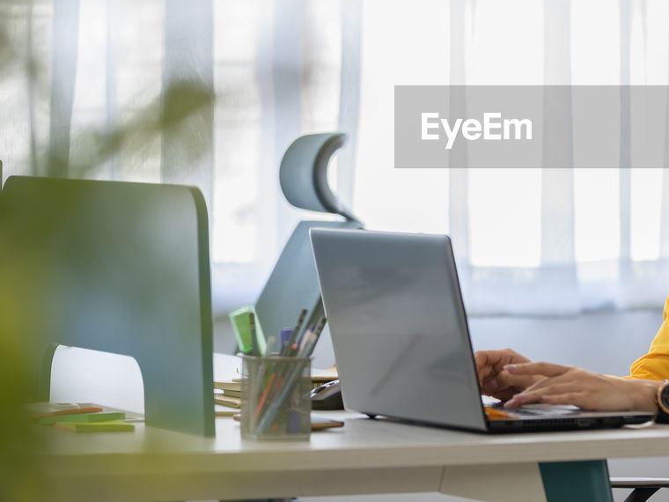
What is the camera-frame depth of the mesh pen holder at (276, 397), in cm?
317.8
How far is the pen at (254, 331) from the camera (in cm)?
320.8
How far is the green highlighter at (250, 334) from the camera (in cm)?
320.7
